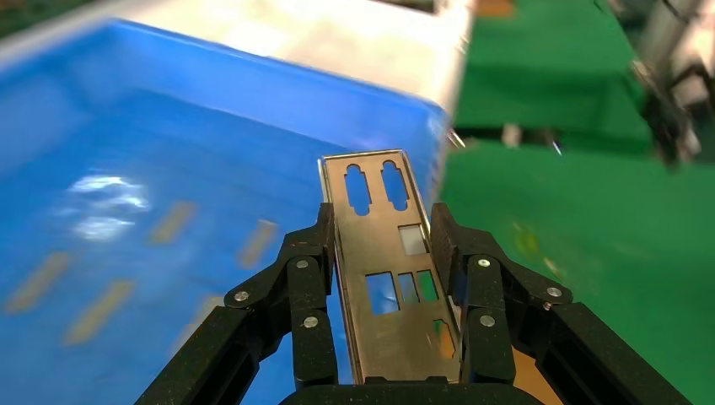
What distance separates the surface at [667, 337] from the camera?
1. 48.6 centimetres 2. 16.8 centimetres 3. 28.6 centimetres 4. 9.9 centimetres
1.
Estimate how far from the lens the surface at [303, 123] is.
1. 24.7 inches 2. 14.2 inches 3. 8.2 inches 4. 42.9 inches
2.
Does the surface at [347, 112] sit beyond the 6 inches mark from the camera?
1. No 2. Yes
2.
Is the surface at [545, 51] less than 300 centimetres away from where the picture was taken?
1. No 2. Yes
2.
